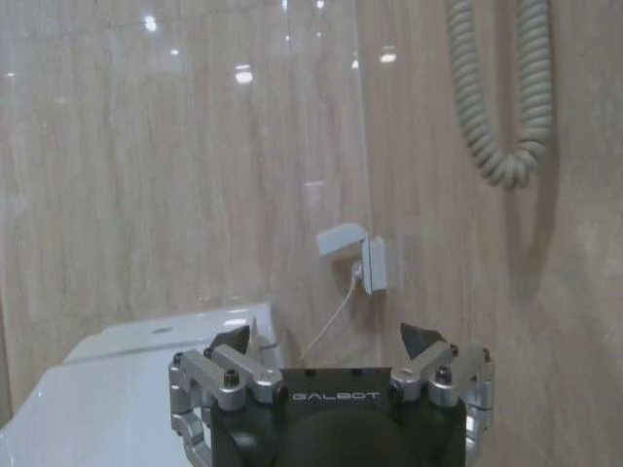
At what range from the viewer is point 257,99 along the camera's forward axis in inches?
35.46

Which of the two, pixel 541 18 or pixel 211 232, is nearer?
pixel 541 18

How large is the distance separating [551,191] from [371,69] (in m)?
0.61

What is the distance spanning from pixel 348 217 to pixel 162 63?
2.078 ft

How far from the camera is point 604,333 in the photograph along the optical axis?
17.4cm

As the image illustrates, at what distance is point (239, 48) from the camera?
908mm

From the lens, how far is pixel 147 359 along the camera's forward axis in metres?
0.57

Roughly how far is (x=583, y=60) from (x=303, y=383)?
20.4 cm

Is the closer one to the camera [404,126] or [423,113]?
[423,113]

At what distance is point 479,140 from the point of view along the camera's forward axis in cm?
21.1

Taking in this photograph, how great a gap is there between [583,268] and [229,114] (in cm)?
86.6

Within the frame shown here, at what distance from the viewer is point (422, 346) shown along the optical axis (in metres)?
0.17

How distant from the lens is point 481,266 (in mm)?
308

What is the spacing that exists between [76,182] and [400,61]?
3.013 feet

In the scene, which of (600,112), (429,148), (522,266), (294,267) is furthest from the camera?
(294,267)

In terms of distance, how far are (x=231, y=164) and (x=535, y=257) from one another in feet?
2.62

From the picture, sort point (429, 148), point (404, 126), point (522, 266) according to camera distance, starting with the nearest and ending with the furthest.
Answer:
point (522, 266) → point (429, 148) → point (404, 126)

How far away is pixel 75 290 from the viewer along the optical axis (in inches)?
35.66

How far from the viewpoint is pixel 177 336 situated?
0.62 m

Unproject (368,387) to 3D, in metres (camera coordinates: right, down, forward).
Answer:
(0.024, 0.048, 0.133)

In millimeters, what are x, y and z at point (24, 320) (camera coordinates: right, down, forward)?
(-832, 179, 905)

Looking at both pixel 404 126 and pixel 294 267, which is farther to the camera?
pixel 294 267

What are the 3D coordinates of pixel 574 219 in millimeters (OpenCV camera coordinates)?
(161, -9, 190)
